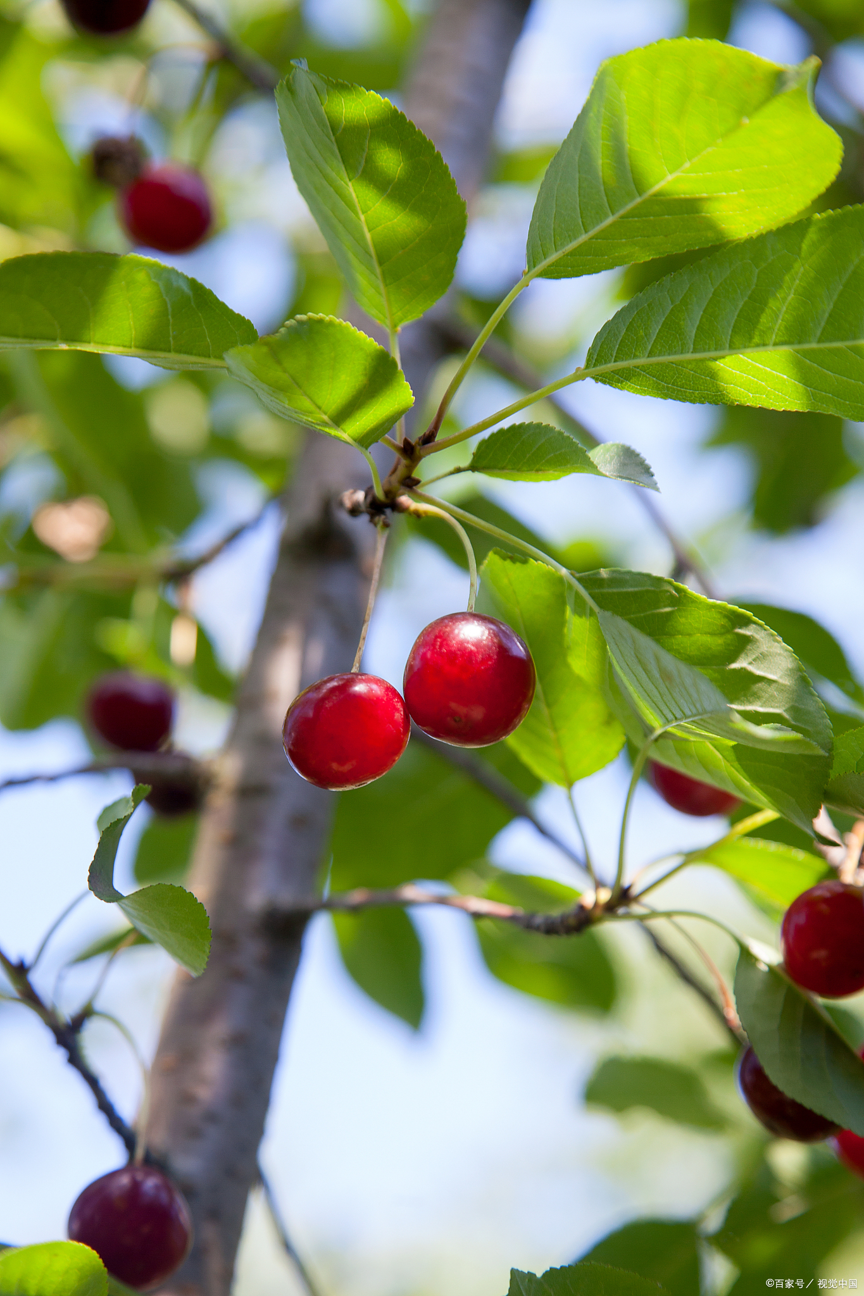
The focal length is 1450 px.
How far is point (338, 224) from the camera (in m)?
0.202
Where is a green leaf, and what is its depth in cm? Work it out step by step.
Location: (680, 157)
Endpoints: (530, 230), (810, 97)
Apparent size = √((810 − 530)² + (230 − 97)²) = 310 px
Real size ≈ 4.1 cm
Depth = focal length × real size ÷ apparent size = 1450 × 4.1 ÷ 310 = 19.2 cm
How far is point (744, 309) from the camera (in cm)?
19.6
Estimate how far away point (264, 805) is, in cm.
28.7
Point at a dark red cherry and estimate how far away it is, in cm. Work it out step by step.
Location: (469, 679)
Endpoints: (468, 612), (469, 745)
Apparent size = √((469 − 468)² + (745 − 612)²) = 133 px
Real size ≈ 1.9 cm
Depth = focal length × real size ÷ apparent size = 1450 × 1.9 ÷ 133 = 20.7 cm
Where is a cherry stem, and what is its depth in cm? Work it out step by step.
Location: (372, 594)
Endpoints: (355, 674), (383, 523)
Apparent size = √((383 − 355)² + (674 − 523)²) = 154 px
Real size ≈ 2.3 cm
Depth = focal length × real size ÷ apparent size = 1450 × 2.3 ÷ 154 = 21.7 cm
